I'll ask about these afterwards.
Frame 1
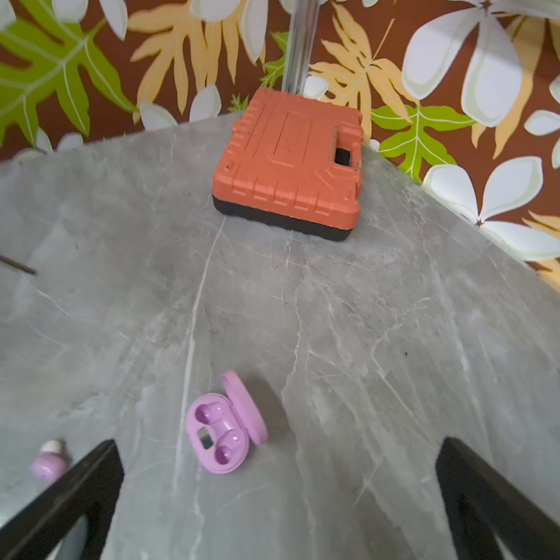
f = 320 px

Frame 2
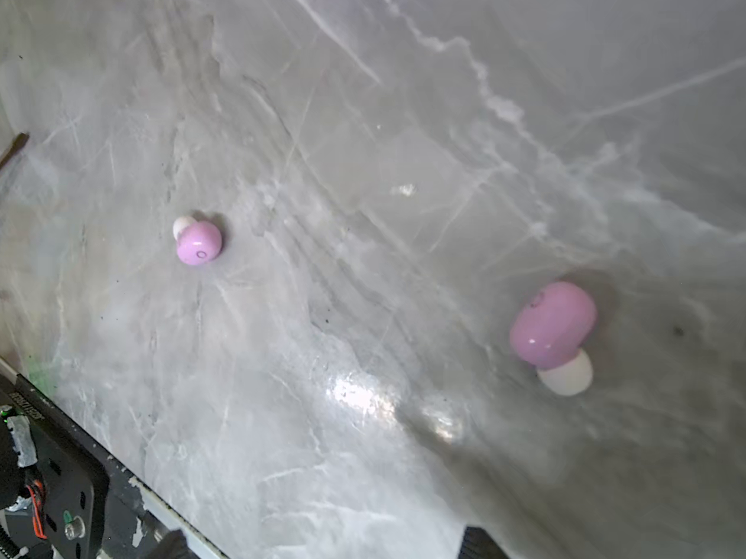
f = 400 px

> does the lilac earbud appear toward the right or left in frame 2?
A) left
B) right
B
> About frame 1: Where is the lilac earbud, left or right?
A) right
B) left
B
